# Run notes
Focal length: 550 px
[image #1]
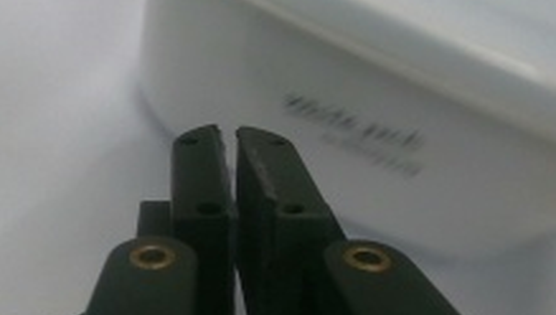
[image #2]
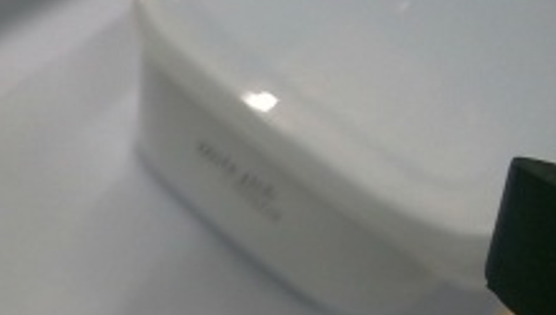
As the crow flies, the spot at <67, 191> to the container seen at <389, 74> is 10.2 cm.
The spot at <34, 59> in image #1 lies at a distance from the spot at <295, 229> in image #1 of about 9.3 cm.
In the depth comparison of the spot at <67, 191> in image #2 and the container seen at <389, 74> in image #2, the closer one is the container seen at <389, 74> in image #2.
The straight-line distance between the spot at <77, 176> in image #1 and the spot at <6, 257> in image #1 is 2.5 cm.
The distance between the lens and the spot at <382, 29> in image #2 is 15.1 cm.
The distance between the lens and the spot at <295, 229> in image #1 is 8.4 cm.
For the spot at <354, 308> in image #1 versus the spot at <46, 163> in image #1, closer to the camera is the spot at <354, 308> in image #1.
